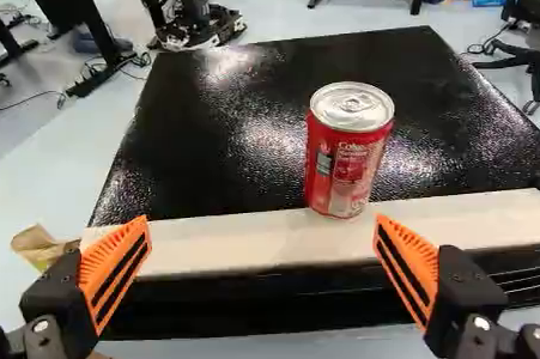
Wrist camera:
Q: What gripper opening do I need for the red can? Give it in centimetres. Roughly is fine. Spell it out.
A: Five centimetres
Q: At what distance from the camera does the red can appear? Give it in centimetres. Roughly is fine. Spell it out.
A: Nineteen centimetres
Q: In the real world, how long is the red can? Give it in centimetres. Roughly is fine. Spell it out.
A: Eleven centimetres
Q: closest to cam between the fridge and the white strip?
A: The white strip
